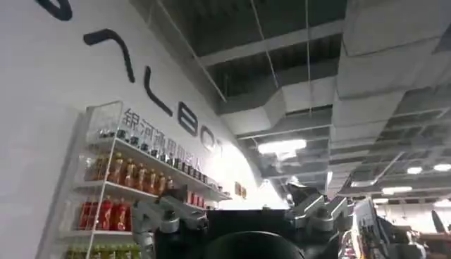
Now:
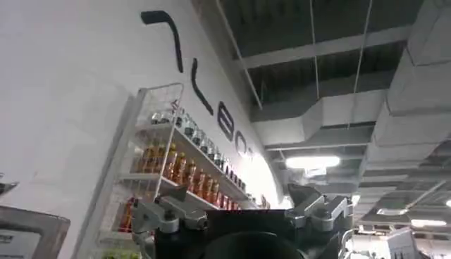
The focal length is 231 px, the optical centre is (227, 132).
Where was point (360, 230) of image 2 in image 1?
hidden
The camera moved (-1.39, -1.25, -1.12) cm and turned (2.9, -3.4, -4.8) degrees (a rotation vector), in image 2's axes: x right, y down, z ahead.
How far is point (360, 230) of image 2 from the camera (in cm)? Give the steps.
Same point in image 1: hidden, so can't triangulate
Depth: about 653.3 cm
